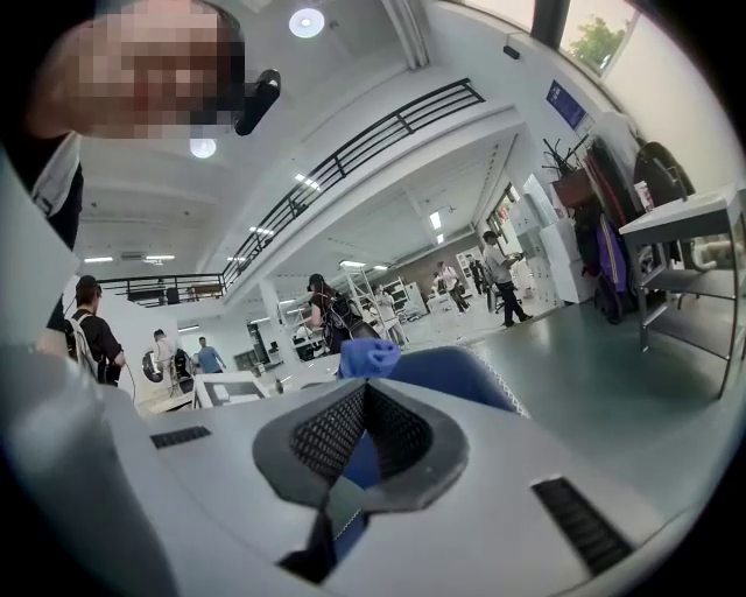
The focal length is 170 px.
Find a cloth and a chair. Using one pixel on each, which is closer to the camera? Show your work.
Cloth: pixel (368, 357), depth ~ 20.1 cm
Chair: pixel (456, 377), depth ~ 24.1 cm
Comparison: 20.1 < 24.1
Closer to the camera: cloth
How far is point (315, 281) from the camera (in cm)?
196.9
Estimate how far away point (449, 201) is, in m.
3.950
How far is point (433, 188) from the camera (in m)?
3.182
